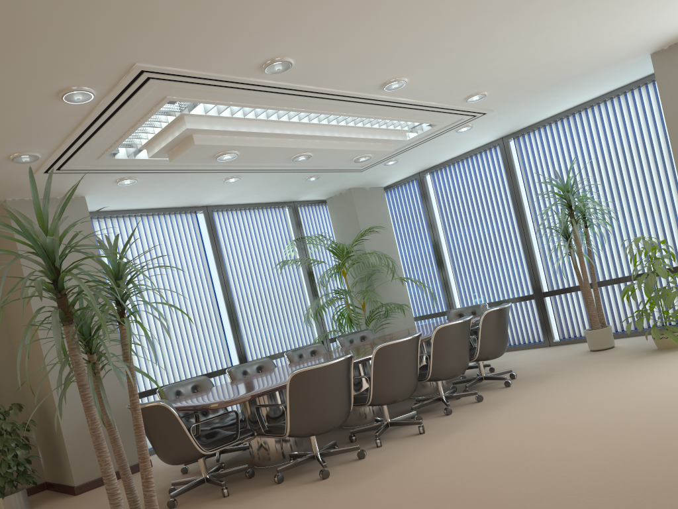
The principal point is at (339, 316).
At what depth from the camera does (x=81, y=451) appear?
5.95 meters

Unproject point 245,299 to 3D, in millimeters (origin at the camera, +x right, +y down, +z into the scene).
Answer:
(-1359, -255, 8530)

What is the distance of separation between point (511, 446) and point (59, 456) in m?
4.58

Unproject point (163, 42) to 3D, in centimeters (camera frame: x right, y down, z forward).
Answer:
(-107, -167, 356)

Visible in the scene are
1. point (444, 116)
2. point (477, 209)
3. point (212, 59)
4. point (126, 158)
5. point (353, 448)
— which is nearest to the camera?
point (212, 59)

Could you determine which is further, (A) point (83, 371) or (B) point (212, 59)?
(B) point (212, 59)

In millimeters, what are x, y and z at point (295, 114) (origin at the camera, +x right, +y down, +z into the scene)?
(-402, -1874, 5413)

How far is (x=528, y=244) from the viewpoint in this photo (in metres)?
8.25

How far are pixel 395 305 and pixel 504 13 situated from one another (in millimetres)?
4332

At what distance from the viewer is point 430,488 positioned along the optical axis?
3.64m

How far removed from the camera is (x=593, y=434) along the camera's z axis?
3.94 meters

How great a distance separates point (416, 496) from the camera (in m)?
3.56

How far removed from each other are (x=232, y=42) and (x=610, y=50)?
3875 millimetres

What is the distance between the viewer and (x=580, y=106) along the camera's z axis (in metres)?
7.44

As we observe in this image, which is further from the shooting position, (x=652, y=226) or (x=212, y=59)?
(x=652, y=226)

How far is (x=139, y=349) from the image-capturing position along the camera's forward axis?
732cm

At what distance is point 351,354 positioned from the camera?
4.57 m

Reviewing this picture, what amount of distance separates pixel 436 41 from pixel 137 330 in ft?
16.2

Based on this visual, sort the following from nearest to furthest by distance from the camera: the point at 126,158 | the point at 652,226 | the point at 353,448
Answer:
the point at 353,448
the point at 126,158
the point at 652,226

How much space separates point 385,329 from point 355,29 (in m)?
5.81

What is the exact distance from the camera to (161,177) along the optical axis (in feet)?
20.8

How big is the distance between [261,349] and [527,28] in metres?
5.48

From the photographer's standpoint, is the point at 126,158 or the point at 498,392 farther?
the point at 498,392
